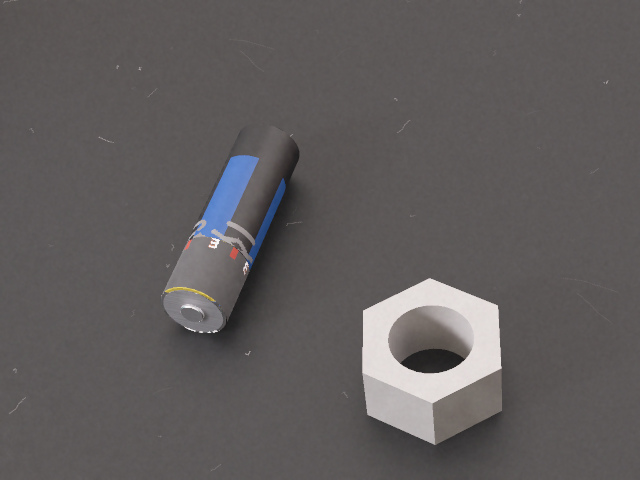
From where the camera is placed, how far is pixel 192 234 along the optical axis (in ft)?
1.717

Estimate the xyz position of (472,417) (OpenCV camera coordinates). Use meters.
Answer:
(0.043, 0.050, 0.486)

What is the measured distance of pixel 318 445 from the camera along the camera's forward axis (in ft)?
1.606

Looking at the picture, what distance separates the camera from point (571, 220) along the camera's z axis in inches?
21.12

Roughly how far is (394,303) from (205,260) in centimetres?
5.9

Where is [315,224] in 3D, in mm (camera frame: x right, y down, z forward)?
(-1, -5, 545)

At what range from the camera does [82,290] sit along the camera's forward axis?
21.10 inches

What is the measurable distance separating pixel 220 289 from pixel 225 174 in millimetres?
45

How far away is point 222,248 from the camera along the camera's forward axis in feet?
1.690

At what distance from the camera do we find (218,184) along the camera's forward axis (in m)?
0.535

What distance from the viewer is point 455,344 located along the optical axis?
0.503 m

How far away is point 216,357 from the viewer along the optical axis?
51.4 cm

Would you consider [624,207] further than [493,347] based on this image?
Yes

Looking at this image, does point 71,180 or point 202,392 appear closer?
point 202,392

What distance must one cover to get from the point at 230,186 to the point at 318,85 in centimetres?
7.2

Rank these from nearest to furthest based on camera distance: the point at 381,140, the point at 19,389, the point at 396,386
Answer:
the point at 396,386, the point at 19,389, the point at 381,140

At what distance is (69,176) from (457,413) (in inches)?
6.50
